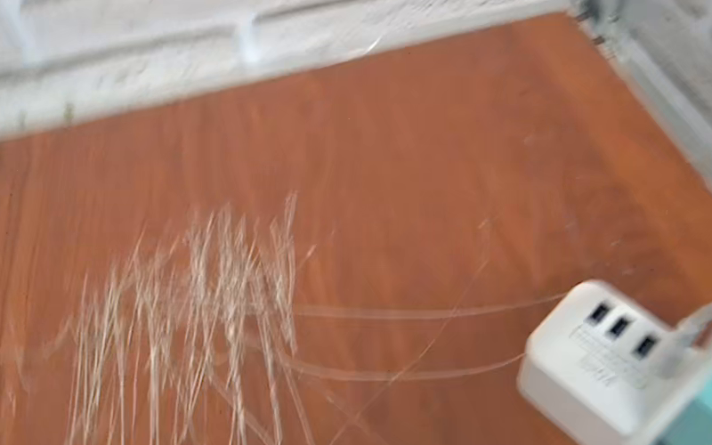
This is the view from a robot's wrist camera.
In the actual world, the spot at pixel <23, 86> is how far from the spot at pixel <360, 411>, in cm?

Estimated: 34.1 cm.

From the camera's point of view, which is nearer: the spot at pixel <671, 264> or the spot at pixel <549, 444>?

It looks like the spot at pixel <549, 444> is nearer.

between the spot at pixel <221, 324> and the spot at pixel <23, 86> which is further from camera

The spot at pixel <23, 86> is the more distant one.

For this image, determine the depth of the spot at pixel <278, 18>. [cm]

Roughly 45.3 cm from the viewpoint.

